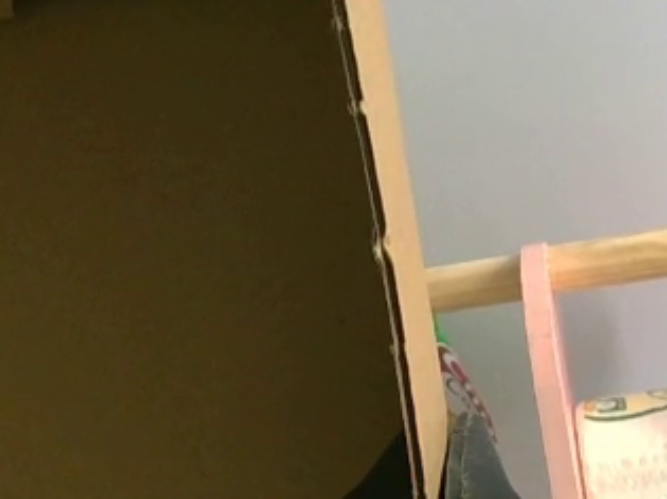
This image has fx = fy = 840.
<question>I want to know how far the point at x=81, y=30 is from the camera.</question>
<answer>approx. 18.7 cm</answer>
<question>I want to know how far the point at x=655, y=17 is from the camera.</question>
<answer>approx. 56.5 cm</answer>
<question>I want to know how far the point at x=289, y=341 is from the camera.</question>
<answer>approx. 17.6 cm</answer>
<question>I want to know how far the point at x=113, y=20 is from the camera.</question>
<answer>approx. 18.5 cm</answer>
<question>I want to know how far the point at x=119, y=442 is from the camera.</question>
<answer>approx. 18.6 cm</answer>
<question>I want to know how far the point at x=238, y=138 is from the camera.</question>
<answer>approx. 17.8 cm</answer>
